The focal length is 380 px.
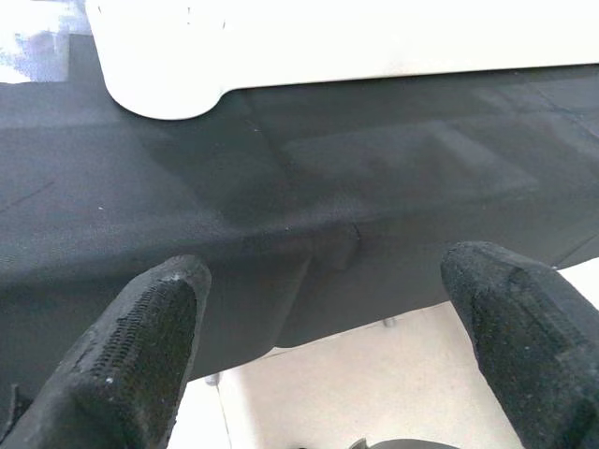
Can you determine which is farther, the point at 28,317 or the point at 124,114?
the point at 124,114

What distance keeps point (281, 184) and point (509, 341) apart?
0.469 feet

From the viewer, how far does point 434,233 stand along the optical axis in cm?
22.0

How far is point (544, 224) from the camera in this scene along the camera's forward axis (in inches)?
9.95

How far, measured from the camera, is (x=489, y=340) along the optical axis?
2.98 inches

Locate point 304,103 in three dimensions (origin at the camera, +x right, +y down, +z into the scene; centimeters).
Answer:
(0.4, -7.7, 23.8)

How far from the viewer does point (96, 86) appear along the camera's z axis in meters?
0.211

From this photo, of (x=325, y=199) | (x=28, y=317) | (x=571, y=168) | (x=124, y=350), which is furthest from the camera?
(x=571, y=168)

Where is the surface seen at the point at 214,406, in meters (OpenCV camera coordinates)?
(-0.163, 0.356, 0.738)

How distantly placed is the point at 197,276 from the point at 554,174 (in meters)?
0.260

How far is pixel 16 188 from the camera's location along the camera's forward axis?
0.163 m

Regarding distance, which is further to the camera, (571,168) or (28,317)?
(571,168)

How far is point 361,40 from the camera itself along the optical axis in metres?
0.234

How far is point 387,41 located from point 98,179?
0.192 metres

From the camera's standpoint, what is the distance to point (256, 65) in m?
0.218

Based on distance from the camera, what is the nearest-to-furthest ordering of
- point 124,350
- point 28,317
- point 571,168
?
point 124,350 < point 28,317 < point 571,168

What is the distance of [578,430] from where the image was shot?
58 mm

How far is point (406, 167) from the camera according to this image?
0.736 feet

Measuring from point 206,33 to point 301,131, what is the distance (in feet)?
0.238

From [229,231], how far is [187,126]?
7.0cm

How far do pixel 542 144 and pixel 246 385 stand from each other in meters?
0.689

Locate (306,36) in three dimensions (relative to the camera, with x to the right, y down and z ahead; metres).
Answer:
(0.005, -0.109, 0.216)

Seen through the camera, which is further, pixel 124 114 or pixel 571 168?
pixel 571 168
